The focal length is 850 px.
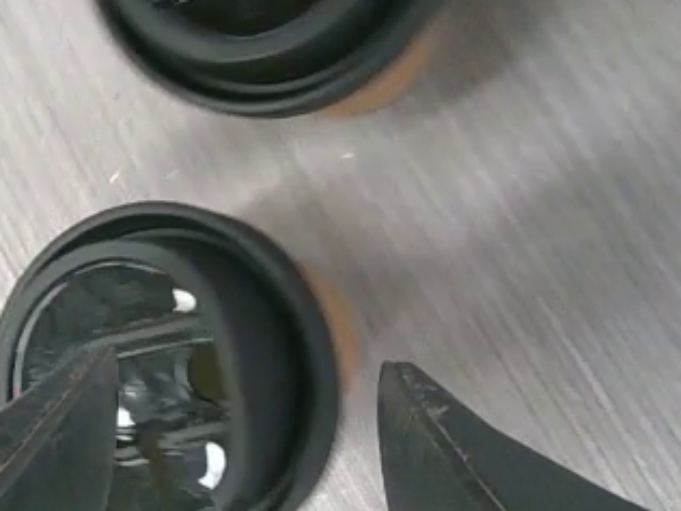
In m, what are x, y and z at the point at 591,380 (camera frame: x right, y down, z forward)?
(0.077, 0.039, 0.267)

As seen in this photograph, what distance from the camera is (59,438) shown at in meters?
0.10

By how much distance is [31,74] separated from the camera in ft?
1.01

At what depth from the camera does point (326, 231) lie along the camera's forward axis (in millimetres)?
285

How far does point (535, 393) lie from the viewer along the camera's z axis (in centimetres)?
27.1

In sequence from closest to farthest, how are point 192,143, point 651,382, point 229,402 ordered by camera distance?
1. point 229,402
2. point 651,382
3. point 192,143

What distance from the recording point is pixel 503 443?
4.07 inches

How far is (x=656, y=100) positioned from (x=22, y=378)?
19.8 centimetres

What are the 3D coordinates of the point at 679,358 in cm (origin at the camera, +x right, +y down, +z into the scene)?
(10.1, 3.1, 26.2)

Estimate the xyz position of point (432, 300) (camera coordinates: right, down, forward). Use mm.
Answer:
(29, 15, 277)

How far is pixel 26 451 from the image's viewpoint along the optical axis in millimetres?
93

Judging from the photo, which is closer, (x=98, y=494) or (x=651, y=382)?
(x=98, y=494)

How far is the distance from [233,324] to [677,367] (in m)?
0.15

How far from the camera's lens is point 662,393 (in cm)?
26.3

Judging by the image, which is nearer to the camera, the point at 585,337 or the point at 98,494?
the point at 98,494

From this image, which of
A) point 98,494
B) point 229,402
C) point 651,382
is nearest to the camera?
point 98,494

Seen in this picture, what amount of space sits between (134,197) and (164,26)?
126mm

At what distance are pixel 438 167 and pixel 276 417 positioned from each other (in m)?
0.12

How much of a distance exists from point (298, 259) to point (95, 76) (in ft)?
0.33

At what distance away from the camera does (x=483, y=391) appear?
27.4 cm

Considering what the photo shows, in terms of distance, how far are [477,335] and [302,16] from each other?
133 mm

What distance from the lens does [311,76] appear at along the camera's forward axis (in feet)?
0.63

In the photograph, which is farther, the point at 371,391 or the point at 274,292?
the point at 371,391
